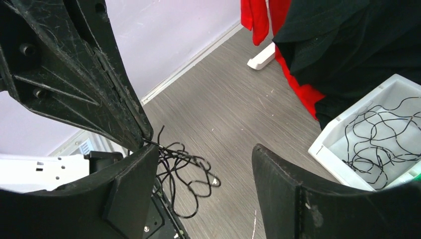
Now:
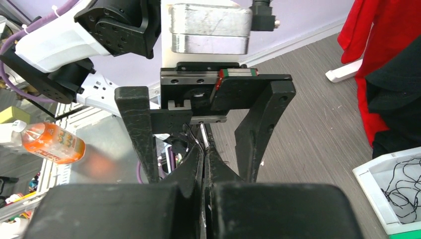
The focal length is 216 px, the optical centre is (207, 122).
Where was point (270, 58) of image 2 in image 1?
[191, 66]
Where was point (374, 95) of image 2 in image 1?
[291, 57]
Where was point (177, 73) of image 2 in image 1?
out of view
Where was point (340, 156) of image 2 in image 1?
[291, 141]
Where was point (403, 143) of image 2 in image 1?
[342, 104]
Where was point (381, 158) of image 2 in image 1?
[328, 127]
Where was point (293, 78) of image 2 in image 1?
[219, 79]
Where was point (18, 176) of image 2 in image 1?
out of view
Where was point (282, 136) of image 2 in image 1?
[226, 142]
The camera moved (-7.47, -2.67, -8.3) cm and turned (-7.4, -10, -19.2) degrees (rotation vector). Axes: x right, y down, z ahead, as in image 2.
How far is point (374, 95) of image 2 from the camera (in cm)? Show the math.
Same point in image 1: (291, 57)
Lens distortion: small
Corrected for the turn = (291, 57) rotated by (7.4, 10, 19.2) degrees = (367, 61)
Shift in y = 61 - 95 = -34 px
Pixels from centre = 61 - 122 = -61 px
Depth = (focal length × move down - pixels from centre × move ahead) / shift = (216 × (-2.67) - (-61) × (-8.3)) / (-34) = (-576.72 - 506.3) / (-34) = -1083.02 / (-34) = 31.9 cm
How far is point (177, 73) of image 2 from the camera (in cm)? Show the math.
Same point in image 1: out of view, so can't triangulate
Depth by eye ≈ 16.0 cm
